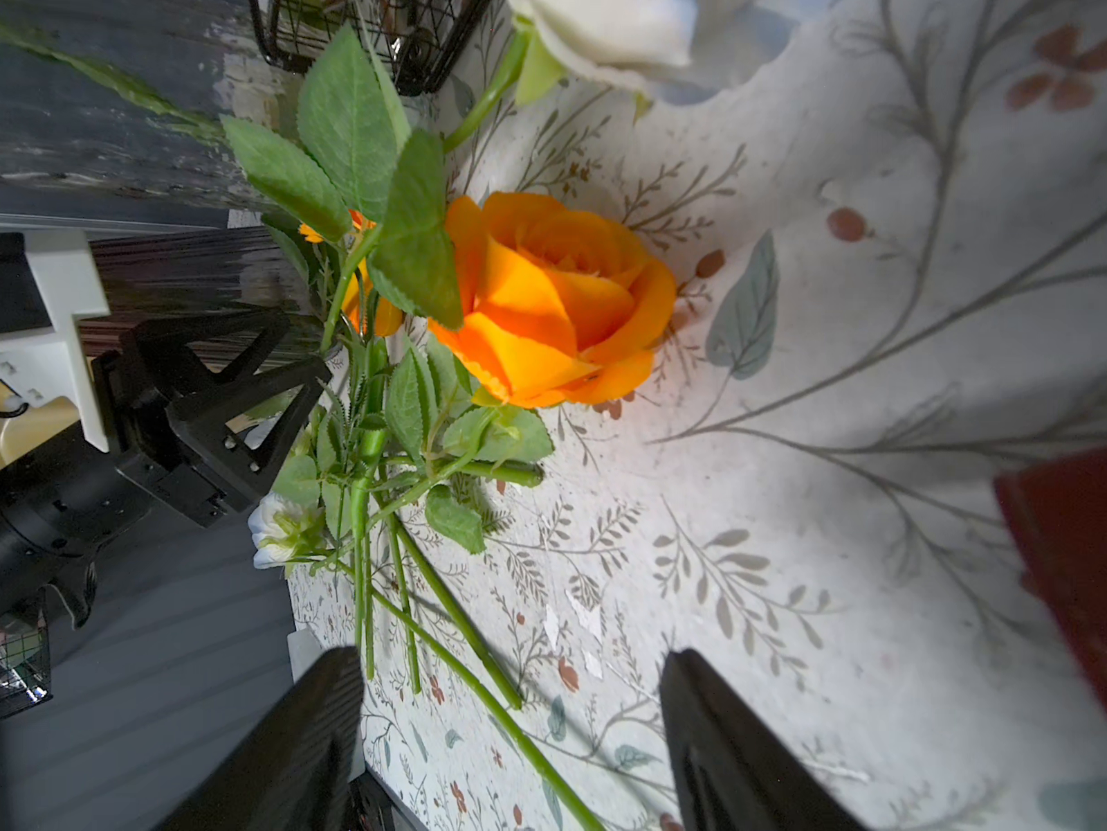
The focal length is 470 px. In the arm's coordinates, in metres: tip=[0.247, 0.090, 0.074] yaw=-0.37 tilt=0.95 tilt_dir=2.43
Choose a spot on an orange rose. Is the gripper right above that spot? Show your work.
Orange rose: at (569, 296)
Going straight down, the gripper lands at: (708, 563)
Error right in the picture: about -0.016 m
Error up in the picture: about 0.071 m
Picture right, in the arm's axes = (cos(yaw), sin(yaw)) = (cos(-0.37), sin(-0.37)) = (0.932, -0.362)
Picture up, in the arm's axes = (-sin(yaw), cos(yaw)) = (0.362, 0.932)
Move = error right * picture right + error up * picture up = -0.016 * (0.932, -0.362) + 0.071 * (0.362, 0.932) = (0.011, 0.072) m
Target = tip + move = (0.247, 0.090) + (0.011, 0.072) = (0.258, 0.162) m
Length of the move = sqrt(0.011^2 + 0.072^2) = 0.073 m
Lined up (within 0.02 m)? 0.073 >= 0.02, so no
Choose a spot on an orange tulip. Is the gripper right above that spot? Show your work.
Orange tulip: at (385, 321)
Going straight down, the gripper lands at: (708, 563)
Error right in the picture: about -0.186 m
Error up in the picture: about 0.062 m
Picture right, in the arm's axes = (cos(yaw), sin(yaw)) = (cos(-0.37), sin(-0.37)) = (0.932, -0.362)
Picture up, in the arm's axes = (-sin(yaw), cos(yaw)) = (0.362, 0.932)
Move = error right * picture right + error up * picture up = -0.186 * (0.932, -0.362) + 0.062 * (0.362, 0.932) = (-0.151, 0.125) m
Target = tip + move = (0.247, 0.090) + (-0.151, 0.125) = (0.096, 0.215) m
Length of the move = sqrt((-0.151)^2 + 0.125^2) = 0.196 m
Lined up (within 0.02 m)? 0.196 >= 0.02, so no
